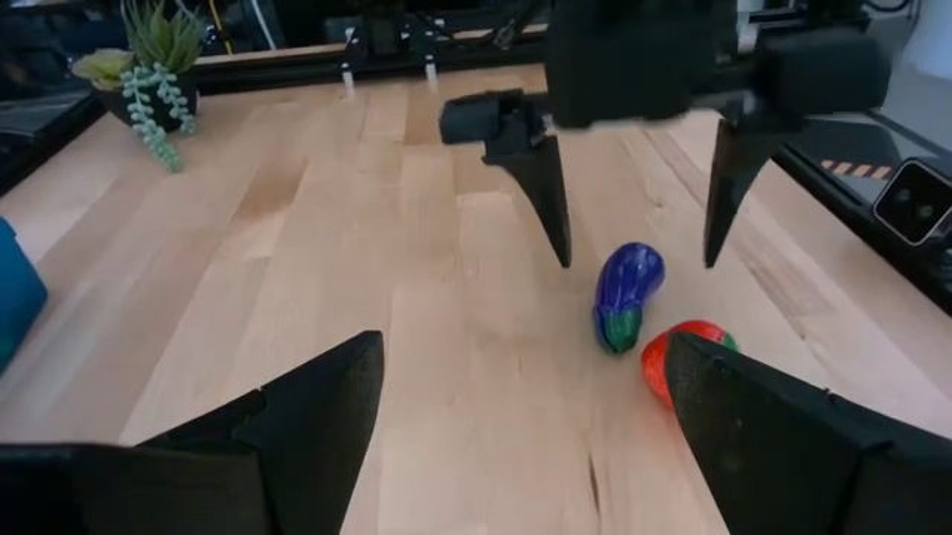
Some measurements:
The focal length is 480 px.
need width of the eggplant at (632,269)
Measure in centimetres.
2.8cm
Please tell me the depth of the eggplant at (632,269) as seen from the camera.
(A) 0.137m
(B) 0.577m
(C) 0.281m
C
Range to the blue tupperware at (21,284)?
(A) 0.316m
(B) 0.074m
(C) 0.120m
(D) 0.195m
A
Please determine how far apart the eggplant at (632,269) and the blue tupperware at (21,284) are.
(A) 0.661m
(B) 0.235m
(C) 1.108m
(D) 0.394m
D
